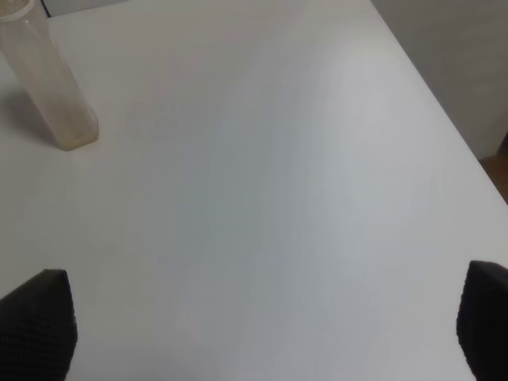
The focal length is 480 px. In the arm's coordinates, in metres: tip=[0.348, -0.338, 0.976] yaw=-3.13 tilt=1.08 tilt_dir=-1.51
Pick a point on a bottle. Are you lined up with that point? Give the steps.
Bottle: pixel (30, 51)
Where the gripper would land, going straight down: below the picture
Error right in the picture ≈ -0.200 m
Error up in the picture ≈ 0.296 m
Picture right, in the arm's axes = (cos(yaw), sin(yaw)) = (cos(-3.13), sin(-3.13)) = (-1.000, -0.012)
Picture up, in the arm's axes = (-sin(yaw), cos(yaw)) = (0.012, -1.000)
Move = error right × picture right + error up × picture up = -0.200 × (-1.000, -0.012) + 0.296 × (0.012, -1.000) = (0.204, -0.294) m
Target = tip + move = (0.348, -0.338) + (0.204, -0.294) = (0.552, -0.632) m
Length of the move = √(0.204² + (-0.294)²) = 0.358 m
Lined up (within 0.02 m)? 0.358 ≥ 0.02, so no
